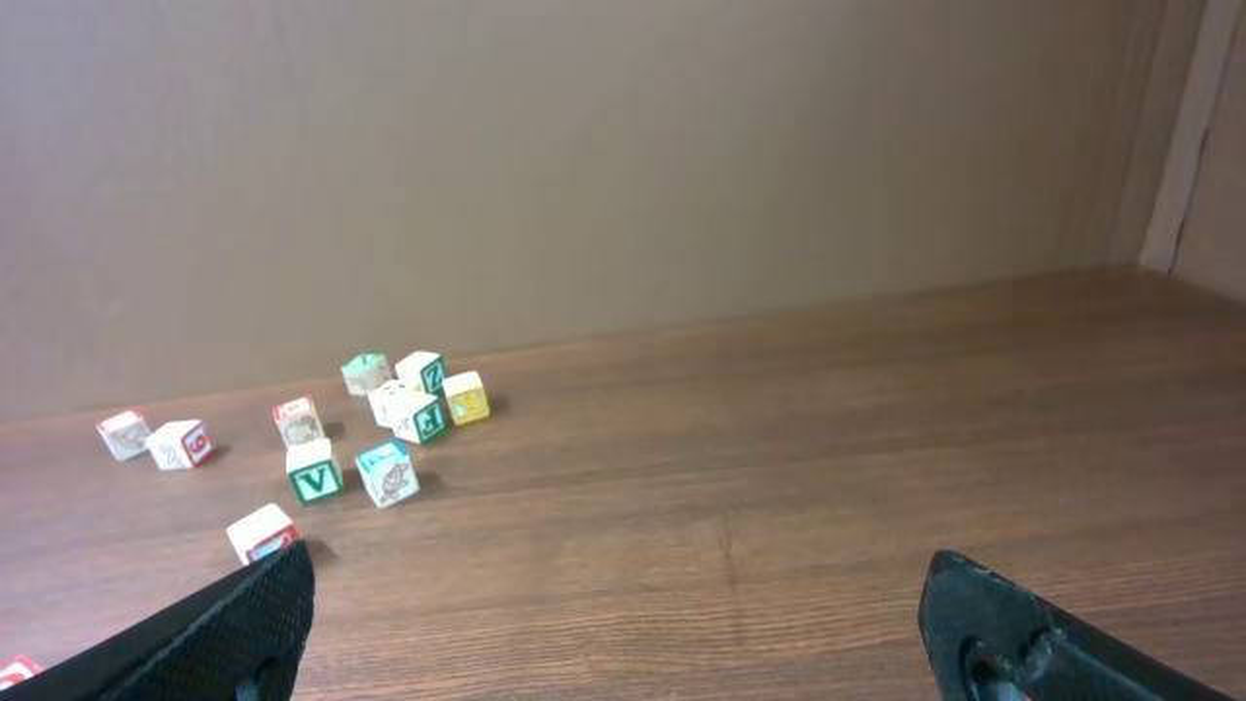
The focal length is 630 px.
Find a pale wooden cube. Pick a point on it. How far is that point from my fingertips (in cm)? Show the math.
Where the fingertips would meet: at (615, 580), depth ~ 9.5 cm
Pale wooden cube: at (386, 468), depth ~ 41.6 cm
Forward = object depth - fingertip depth = 41.6 - 9.5 = 32.1 cm
Right of the fingertips ~ -15.2 cm
Down from the fingertips ~ 4.4 cm
Distance = sqrt(forward**2 + right**2 + down**2) = sqrt(32.1**2 + (-15.2)**2 + 4.4**2) = 35.8 cm
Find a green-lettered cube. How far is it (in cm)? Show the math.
Position in the image: (314, 470)
Opposite edges: (304, 444), (322, 497)
Apparent span = sqrt((322 - 304)**2 + (497 - 444)**2) = 56 px
Real span ~ 4.0 cm
Depth = focal length * real span / apparent span = 630 * 4.0 / 56 = 45.0 cm
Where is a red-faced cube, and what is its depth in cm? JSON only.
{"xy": [261, 534], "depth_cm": 36.6}
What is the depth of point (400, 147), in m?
0.54
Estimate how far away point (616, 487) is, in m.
0.41
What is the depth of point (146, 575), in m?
0.39
